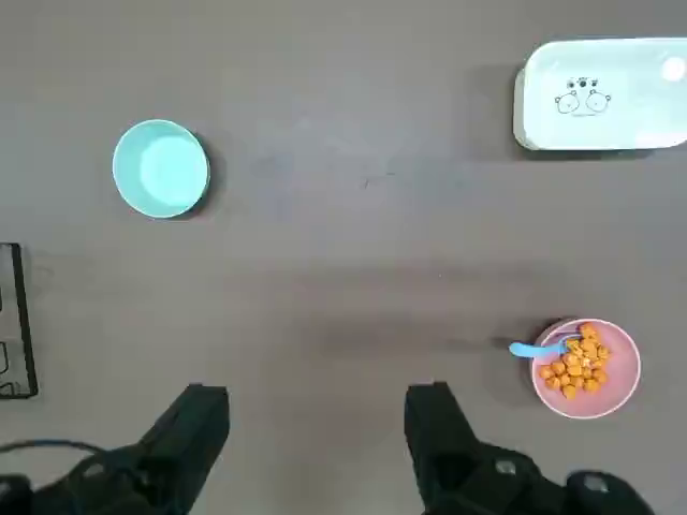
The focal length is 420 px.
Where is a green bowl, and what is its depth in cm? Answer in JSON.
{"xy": [161, 171], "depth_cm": 55.0}
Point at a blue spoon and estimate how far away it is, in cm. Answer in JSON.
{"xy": [519, 349], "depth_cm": 49.9}
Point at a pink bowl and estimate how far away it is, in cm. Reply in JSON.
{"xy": [624, 367], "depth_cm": 53.5}
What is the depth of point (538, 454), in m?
0.60
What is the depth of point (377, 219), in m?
0.56
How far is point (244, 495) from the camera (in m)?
0.62
